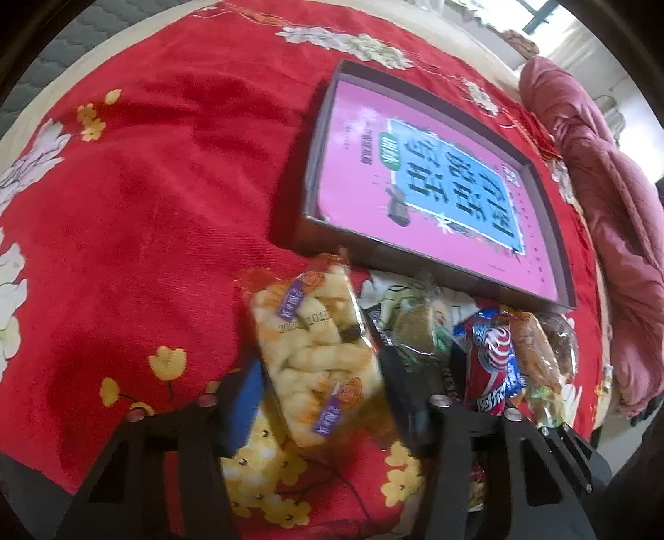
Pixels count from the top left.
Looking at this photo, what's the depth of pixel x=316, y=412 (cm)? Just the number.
9.6

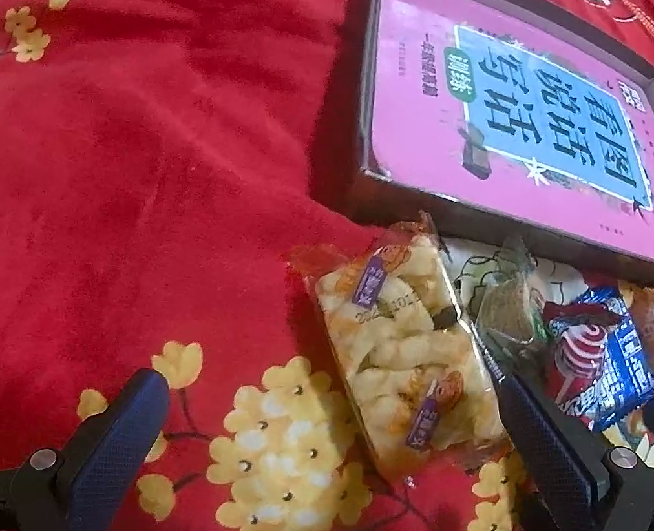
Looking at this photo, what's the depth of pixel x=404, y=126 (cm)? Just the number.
19.4

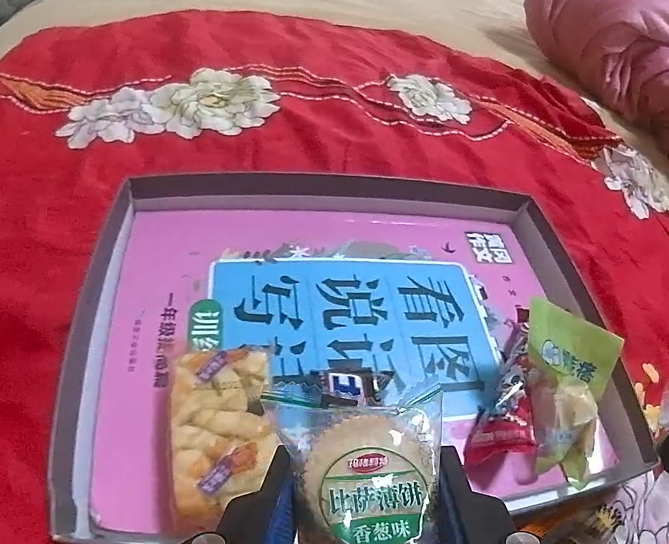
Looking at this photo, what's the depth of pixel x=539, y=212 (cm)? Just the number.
31.8

